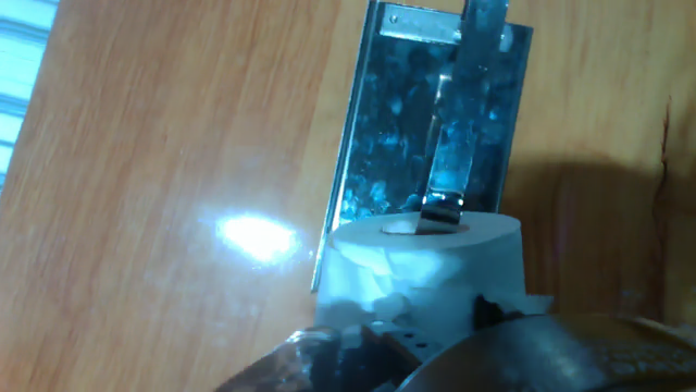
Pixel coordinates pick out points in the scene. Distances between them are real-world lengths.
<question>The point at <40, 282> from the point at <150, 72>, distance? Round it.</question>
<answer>14 cm</answer>
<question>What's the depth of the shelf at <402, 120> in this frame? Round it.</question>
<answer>30 cm</answer>
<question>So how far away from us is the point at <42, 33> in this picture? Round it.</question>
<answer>30 cm</answer>
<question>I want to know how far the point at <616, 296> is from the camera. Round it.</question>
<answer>31 cm</answer>
